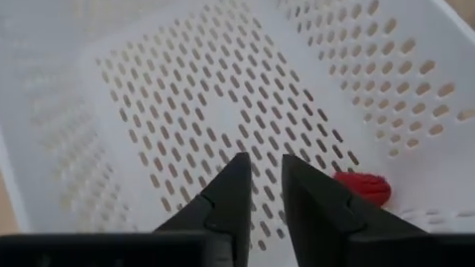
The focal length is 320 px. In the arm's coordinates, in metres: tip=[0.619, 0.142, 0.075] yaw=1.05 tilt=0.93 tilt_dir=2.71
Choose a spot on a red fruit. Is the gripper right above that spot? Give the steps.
Red fruit: pixel (368, 185)
Spot straight below the gripper: (272, 220)
Gap right in the picture ≈ 0.048 m
Gap up in the picture ≈ 0.013 m
Picture right, in the arm's axes = (cos(yaw), sin(yaw)) = (cos(1.05), sin(1.05)) = (0.498, 0.867)
Picture up, in the arm's axes = (-sin(yaw), cos(yaw)) = (-0.867, 0.498)
Move = gap right × picture right + gap up × picture up = 0.048 × (0.498, 0.867) + 0.013 × (-0.867, 0.498) = (0.013, 0.048) m
Goal = tip + move = (0.619, 0.142) + (0.013, 0.048) = (0.632, 0.190) m
Distance to move = √(0.013² + 0.048²) = 0.050 m
Lined up (within 0.02 m)? 0.050 ≥ 0.02, so no
